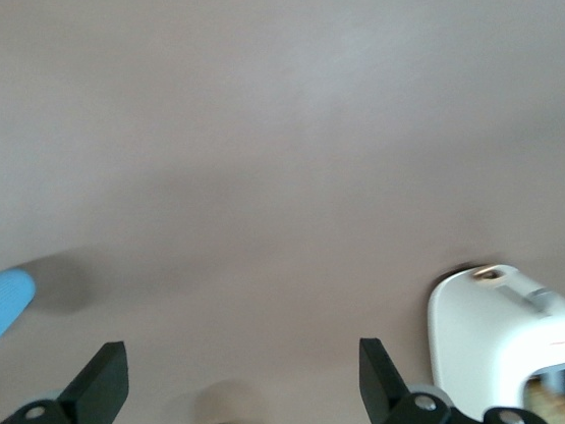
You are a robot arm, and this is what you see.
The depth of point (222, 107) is 0.49 meters.
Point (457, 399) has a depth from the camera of 0.53 meters.
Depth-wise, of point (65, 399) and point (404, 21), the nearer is point (65, 399).
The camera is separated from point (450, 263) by 0.56 meters.
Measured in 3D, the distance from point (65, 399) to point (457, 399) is 0.55 meters.
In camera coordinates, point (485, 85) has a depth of 0.51 meters.
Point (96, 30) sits 0.46 meters from the camera.
